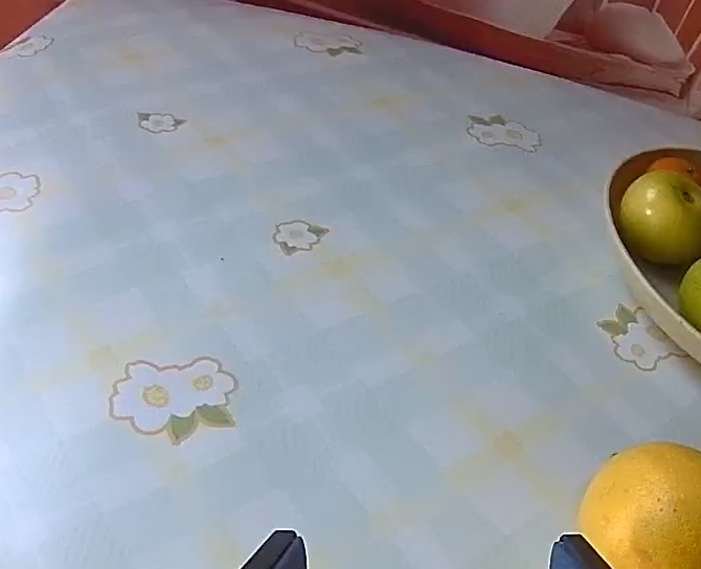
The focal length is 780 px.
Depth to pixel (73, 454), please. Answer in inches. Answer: 9.8 inches
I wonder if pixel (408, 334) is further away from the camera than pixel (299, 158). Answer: no
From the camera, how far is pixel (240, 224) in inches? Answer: 13.7 inches
